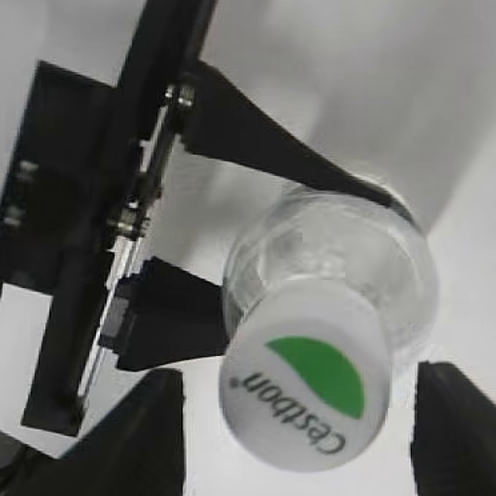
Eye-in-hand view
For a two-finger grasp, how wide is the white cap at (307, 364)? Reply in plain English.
It measures about 2.8 centimetres.

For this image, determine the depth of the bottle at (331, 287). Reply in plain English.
Approximately 11.7 centimetres.

